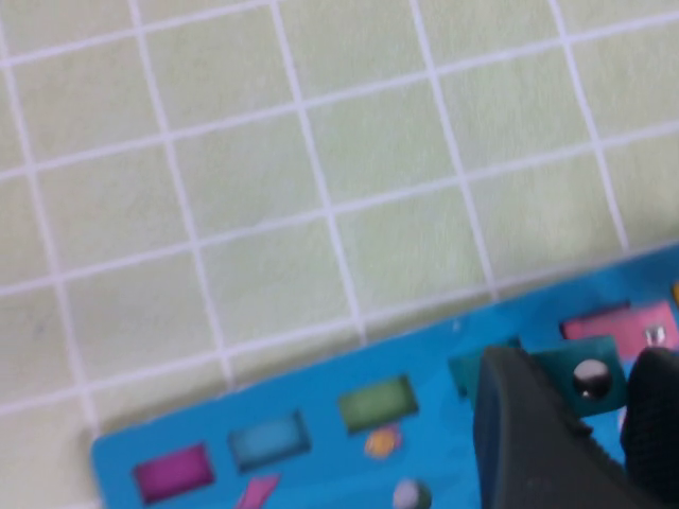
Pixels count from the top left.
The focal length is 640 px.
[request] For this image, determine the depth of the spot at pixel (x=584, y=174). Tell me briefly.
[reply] About 9.0 inches.
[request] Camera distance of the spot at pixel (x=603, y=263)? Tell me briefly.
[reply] The spot at pixel (x=603, y=263) sits about 8.8 inches away.
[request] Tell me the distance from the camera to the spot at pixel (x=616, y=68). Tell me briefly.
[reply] Approximately 9.2 inches.
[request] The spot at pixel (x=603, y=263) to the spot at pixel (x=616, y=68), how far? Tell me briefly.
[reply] About 2.8 inches, straight-line.
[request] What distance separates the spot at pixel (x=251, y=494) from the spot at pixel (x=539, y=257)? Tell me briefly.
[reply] Best guess: 5.0 inches.
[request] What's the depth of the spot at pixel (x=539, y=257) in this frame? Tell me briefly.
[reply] 8.9 inches or so.
